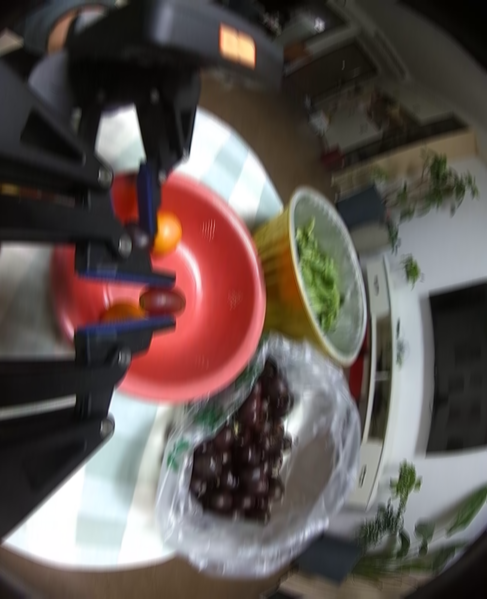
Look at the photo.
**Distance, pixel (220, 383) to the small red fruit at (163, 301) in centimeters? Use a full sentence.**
distance from pixel (220, 383) to the small red fruit at (163, 301) is roughly 9.5 cm

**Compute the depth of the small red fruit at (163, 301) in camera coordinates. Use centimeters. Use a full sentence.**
From where the picture was taken, the small red fruit at (163, 301) is about 11.8 cm away.

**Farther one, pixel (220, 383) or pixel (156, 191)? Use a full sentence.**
Between pixel (156, 191) and pixel (220, 383), the one that lies farther from the camera is pixel (220, 383).

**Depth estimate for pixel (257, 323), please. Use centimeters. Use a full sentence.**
The z-distance from the camera to pixel (257, 323) is 22.0 cm.

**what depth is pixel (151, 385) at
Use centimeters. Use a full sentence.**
The photo places pixel (151, 385) at a depth of 14.3 cm.

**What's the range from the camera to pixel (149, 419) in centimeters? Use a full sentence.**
The camera is separated from pixel (149, 419) by 18.5 cm.

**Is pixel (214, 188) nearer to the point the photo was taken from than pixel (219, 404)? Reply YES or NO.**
NO.

